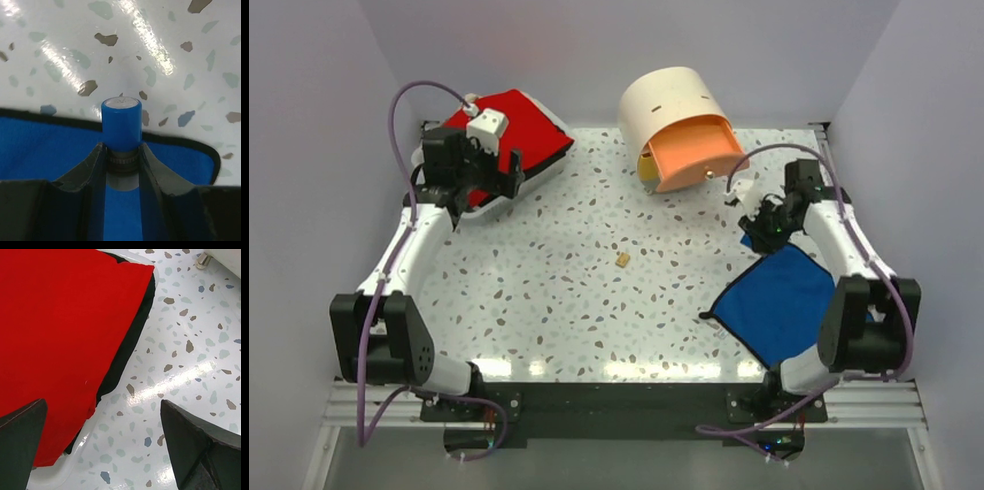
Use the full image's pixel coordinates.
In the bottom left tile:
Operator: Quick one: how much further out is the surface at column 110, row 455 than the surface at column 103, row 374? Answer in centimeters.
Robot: approximately 11.6 cm
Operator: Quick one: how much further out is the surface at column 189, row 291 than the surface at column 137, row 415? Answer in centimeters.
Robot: approximately 5.9 cm
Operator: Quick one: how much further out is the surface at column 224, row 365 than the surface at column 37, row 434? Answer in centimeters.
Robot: approximately 23.2 cm
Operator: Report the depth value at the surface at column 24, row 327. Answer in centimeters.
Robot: approximately 21.9 cm
